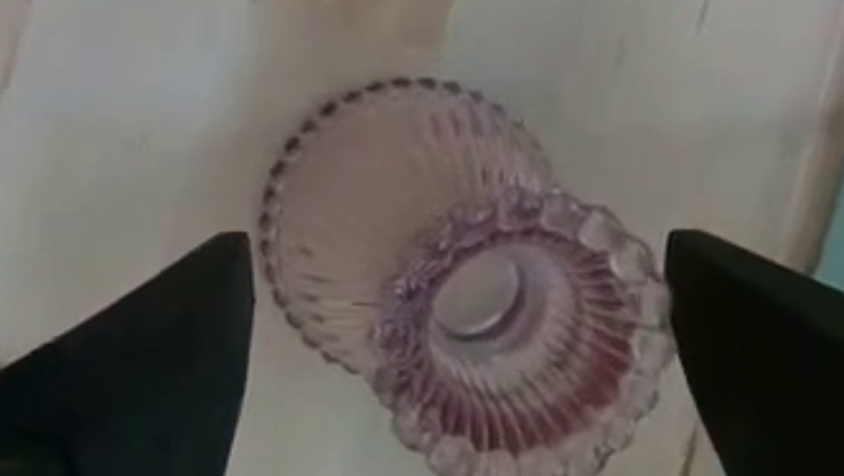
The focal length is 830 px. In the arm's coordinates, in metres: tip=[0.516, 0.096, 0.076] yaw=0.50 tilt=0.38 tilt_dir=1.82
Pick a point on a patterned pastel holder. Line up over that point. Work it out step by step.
Patterned pastel holder: pixel (463, 283)
Where the gripper would land: (481, 276)
Gap right in the image ≈ -0.003 m
Gap up in the image ≈ -0.001 m
Image right, in the arm's axes = (cos(yaw), sin(yaw)) = (cos(0.50), sin(0.50)) = (0.878, 0.479)
Image up, in the arm's axes = (-sin(yaw), cos(yaw)) = (-0.479, 0.878)
Move = gap right · image right + gap up · image up = -0.003 · (0.878, 0.479) + (-0.001) · (-0.479, 0.878) = (-0.002, -0.002) m
Goal = tip + move = (0.516, 0.096) + (-0.002, -0.002) = (0.514, 0.094) m
Length of the move = √((-0.002)² + (-0.002)²) = 0.003 m
Lined up to begin with (within 0.02 m)? 0.003 < 0.02, so yes
